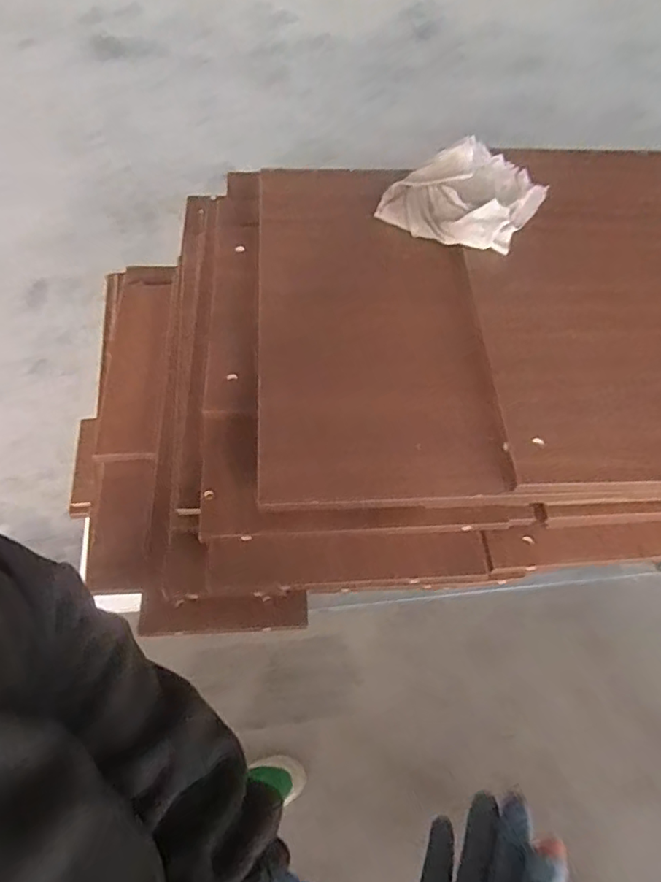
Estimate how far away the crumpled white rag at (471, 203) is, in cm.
81.3
